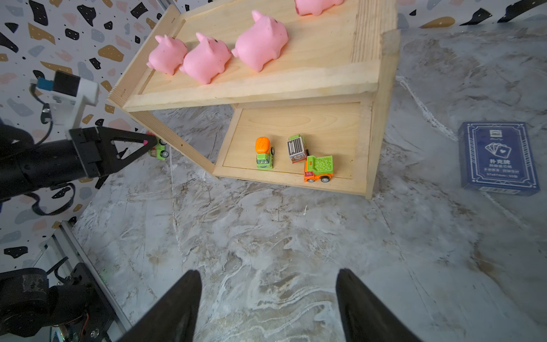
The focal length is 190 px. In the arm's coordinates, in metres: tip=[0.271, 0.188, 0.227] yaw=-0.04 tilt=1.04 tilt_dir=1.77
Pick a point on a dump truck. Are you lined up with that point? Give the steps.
Dump truck: pixel (318, 168)
Where the gripper would land, going straight down: (329, 287)
Gap right in the picture: about 0.013 m (measured in the arm's xy plane; from this camera angle, the point appears left of the landing spot)
Gap up in the picture: about 0.145 m
Picture right, in the arm's axes = (cos(yaw), sin(yaw)) = (cos(-0.04), sin(-0.04)) = (0.999, -0.040)
Picture up, in the arm's axes = (-sin(yaw), cos(yaw)) = (0.040, 0.999)
Move = gap right * picture right + gap up * picture up = 0.013 * (0.999, -0.040) + 0.145 * (0.040, 0.999) = (0.019, 0.144) m
New position = tip + move = (0.271, 0.188) + (0.019, 0.144) = (0.290, 0.332) m
Length of the move = sqrt(0.019^2 + 0.144^2) = 0.145 m
Lined up (within 0.02 m)? 0.145 >= 0.02, so no
